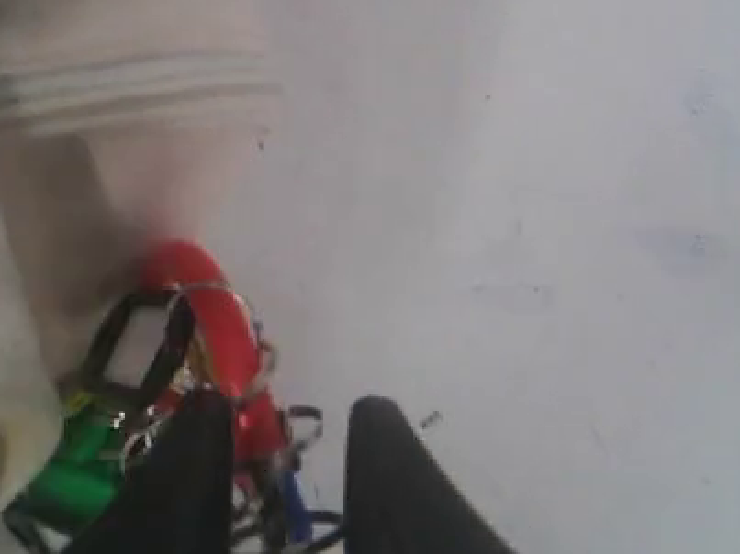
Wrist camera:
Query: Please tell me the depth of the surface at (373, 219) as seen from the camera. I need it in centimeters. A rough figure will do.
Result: 30 cm
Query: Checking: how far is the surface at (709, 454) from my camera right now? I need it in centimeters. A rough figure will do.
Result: 32 cm
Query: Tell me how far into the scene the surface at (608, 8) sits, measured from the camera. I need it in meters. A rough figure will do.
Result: 0.32 m
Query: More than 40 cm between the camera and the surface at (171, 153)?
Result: No
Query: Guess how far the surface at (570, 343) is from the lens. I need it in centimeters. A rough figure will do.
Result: 31 cm
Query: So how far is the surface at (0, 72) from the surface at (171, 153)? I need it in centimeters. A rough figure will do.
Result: 3 cm
